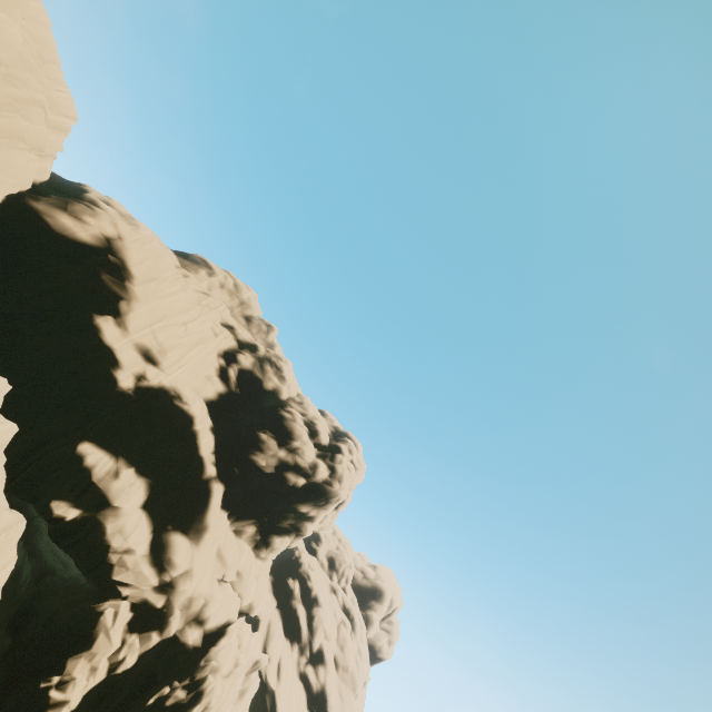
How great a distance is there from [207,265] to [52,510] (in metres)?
28.3

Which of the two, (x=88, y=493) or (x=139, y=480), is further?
(x=139, y=480)

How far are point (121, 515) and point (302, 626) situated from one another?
32.7 m

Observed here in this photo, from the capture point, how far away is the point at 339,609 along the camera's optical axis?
52.1 meters

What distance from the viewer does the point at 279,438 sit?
108 feet

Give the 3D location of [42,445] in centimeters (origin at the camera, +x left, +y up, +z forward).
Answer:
(1890, -540, 2148)

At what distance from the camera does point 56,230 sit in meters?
23.2

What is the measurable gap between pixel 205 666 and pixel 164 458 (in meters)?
12.9

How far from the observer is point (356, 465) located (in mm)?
40250

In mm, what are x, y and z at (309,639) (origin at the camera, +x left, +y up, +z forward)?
(5654, -34671, 43594)

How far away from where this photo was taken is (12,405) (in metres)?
21.1

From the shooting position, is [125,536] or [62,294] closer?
[125,536]

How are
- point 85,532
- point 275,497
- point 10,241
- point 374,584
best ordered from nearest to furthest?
point 85,532, point 10,241, point 275,497, point 374,584

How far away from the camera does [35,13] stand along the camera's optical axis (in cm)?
2066

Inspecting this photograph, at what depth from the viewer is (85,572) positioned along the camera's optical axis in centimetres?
1948

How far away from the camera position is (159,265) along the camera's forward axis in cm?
2920

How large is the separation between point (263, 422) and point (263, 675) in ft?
84.3

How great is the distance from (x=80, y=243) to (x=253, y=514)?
2399cm

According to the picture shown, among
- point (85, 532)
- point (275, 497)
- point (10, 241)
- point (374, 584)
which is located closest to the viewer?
point (85, 532)

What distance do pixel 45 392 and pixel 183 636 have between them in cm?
1701

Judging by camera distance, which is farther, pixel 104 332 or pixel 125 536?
pixel 104 332

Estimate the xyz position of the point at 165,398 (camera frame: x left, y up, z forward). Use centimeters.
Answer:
(1444, -324, 2694)

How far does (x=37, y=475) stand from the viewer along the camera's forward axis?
2080cm
